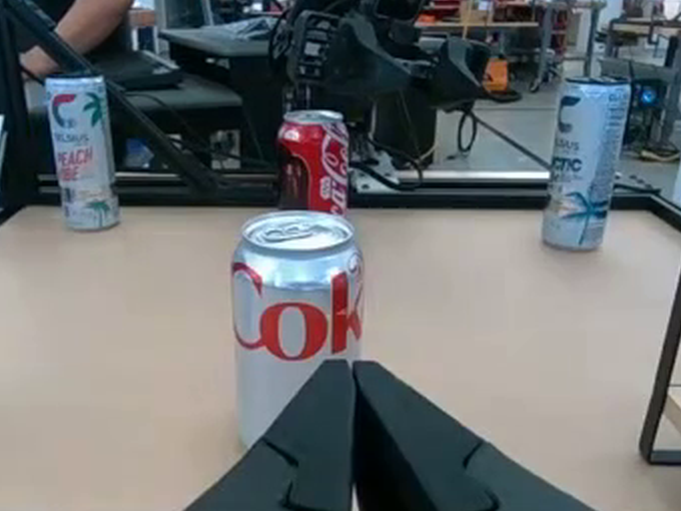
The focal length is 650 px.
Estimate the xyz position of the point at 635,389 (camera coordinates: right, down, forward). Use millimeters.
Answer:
(185, 85, 418)

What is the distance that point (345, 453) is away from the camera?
0.072 metres

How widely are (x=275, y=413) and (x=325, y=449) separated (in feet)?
0.831

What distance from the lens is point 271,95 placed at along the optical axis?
3.780 feet

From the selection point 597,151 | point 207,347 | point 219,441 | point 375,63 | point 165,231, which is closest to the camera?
point 219,441

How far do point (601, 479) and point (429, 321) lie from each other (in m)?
0.190

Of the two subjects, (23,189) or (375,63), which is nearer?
(375,63)

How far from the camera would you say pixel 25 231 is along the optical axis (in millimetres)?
666

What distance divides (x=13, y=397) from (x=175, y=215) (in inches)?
14.35

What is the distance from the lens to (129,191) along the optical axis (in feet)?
2.457

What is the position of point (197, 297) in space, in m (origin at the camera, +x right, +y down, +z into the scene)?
(-0.117, 0.034, 0.521)

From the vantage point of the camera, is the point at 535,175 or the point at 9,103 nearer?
the point at 9,103

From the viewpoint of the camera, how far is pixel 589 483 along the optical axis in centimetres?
32.8

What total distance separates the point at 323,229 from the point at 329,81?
0.268 meters

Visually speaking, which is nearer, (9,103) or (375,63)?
(375,63)

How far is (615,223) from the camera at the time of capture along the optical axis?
725 millimetres

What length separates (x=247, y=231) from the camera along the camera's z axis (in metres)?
0.308

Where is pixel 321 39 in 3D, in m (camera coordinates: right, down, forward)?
(-0.017, -0.179, 0.544)

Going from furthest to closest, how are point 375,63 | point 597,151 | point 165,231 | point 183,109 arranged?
1. point 183,109
2. point 165,231
3. point 597,151
4. point 375,63

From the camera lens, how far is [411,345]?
0.463 meters

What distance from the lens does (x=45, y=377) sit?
0.400m

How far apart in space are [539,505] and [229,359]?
1.258 feet

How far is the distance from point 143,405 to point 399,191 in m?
0.462
